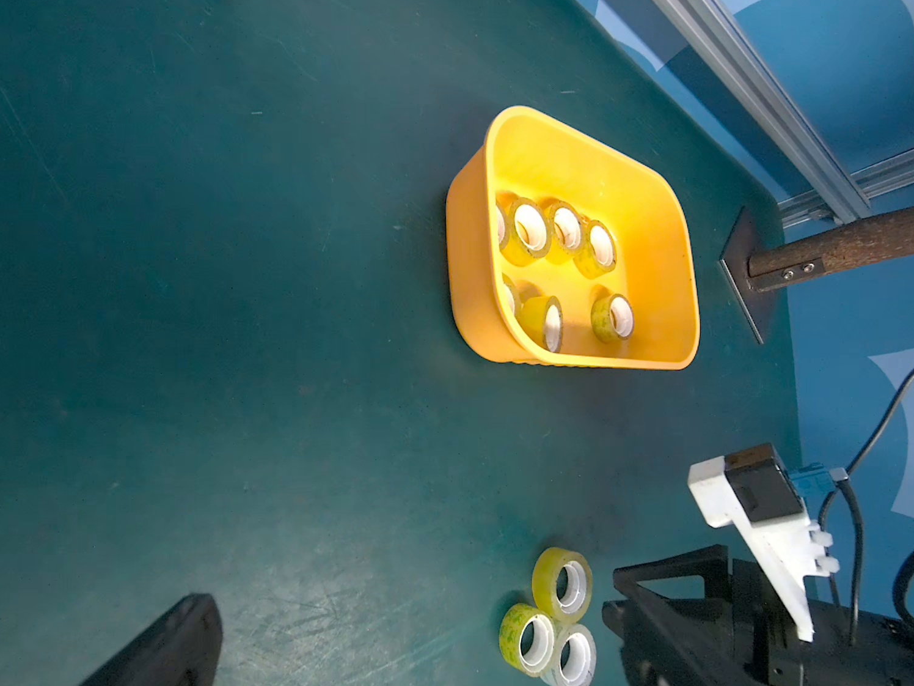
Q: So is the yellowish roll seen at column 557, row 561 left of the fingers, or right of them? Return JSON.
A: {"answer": "right"}
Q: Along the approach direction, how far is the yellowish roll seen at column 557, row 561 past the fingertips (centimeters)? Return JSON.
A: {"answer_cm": 14.4}
